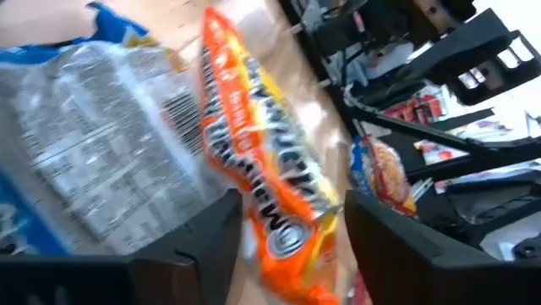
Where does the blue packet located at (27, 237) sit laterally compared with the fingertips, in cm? left by 7.8
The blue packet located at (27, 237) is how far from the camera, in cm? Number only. 7.6
